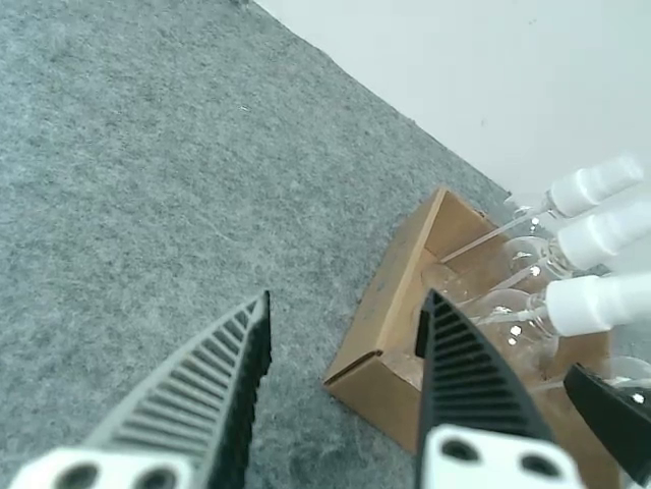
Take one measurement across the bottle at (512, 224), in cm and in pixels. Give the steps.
True size: about 12.9 cm
Opposite edges: (441, 260), (638, 161)
Apparent size = sqrt((638 - 441)^2 + (260 - 161)^2) = 220 px
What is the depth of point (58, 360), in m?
0.188
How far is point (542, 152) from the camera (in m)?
0.447
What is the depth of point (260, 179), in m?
0.288
